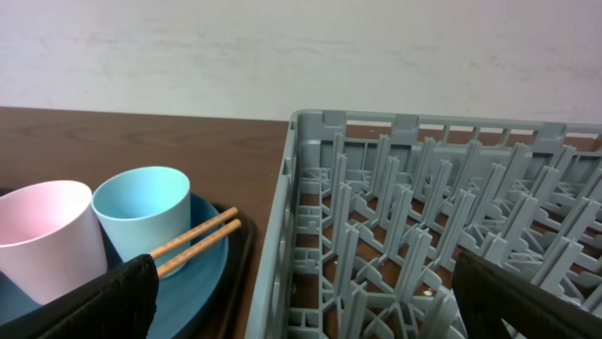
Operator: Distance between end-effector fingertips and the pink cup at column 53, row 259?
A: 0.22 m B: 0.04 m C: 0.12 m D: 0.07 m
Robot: A
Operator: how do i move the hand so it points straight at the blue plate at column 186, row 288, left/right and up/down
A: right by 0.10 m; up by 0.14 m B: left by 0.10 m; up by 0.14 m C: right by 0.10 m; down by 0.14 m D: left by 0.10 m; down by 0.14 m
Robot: D
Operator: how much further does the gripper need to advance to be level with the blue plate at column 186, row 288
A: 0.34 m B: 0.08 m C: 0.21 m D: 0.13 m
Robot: D
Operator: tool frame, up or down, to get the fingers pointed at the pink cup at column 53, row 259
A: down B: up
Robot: A
